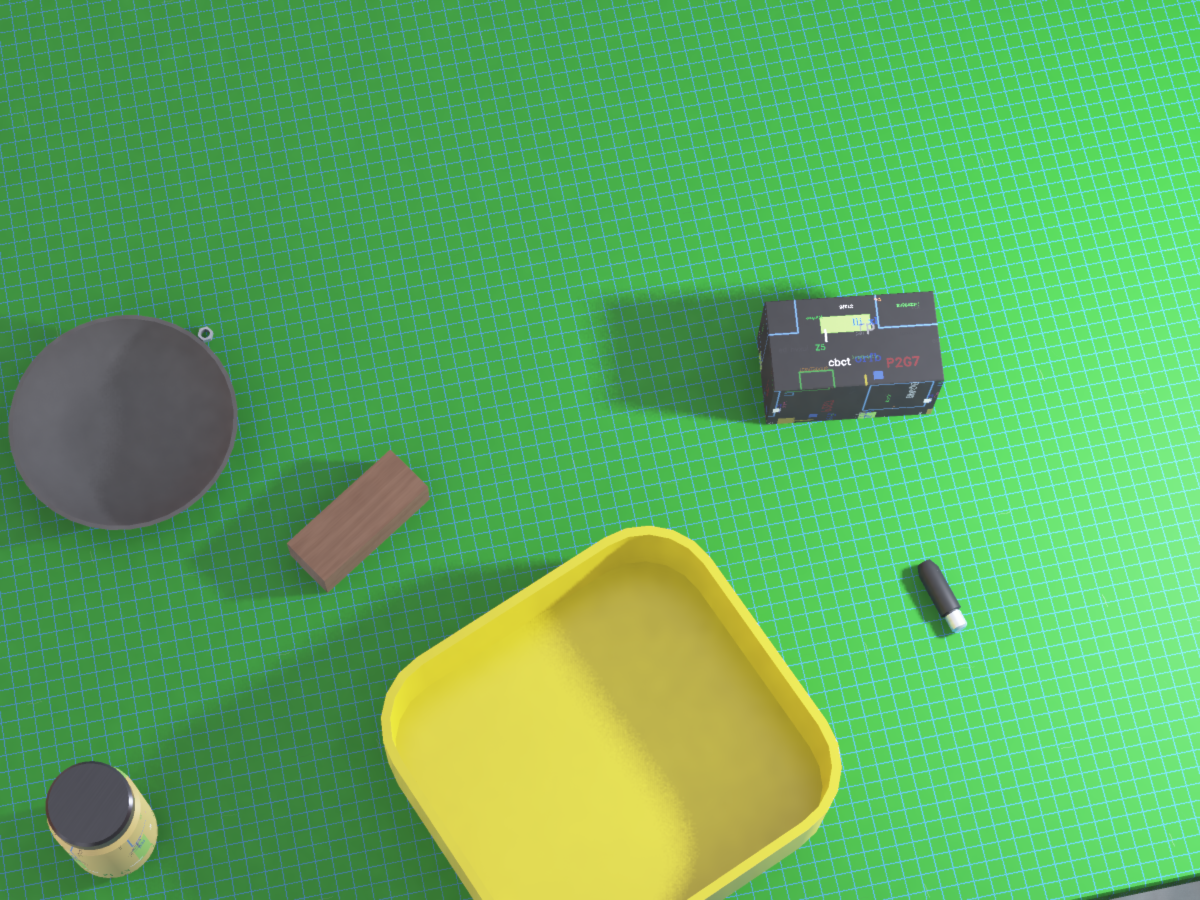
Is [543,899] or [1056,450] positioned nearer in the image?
[543,899]

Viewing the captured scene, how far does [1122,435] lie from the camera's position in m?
1.91

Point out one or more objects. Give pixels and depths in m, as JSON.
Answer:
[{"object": "block", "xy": [358, 521], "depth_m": 1.843}, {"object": "bin", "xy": [612, 735], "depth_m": 1.824}]

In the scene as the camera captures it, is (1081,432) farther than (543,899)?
Yes

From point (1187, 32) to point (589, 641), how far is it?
0.66 metres

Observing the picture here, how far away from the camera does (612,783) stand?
1813mm

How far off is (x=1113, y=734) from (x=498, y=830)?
0.43 metres

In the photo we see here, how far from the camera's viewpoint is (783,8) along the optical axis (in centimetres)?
201.2

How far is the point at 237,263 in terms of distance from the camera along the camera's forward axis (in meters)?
1.94

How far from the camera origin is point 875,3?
2015 mm

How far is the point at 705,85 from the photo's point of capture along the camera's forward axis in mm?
1989

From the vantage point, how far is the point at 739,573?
73.49 inches

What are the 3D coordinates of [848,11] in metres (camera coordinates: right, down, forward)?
(0.187, -0.330, 2.012)

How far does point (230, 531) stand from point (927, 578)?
48.7 cm

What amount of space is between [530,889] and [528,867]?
0.049 ft

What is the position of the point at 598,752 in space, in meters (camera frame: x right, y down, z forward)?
(-0.001, 0.206, 1.820)

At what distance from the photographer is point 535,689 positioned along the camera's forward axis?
1833mm
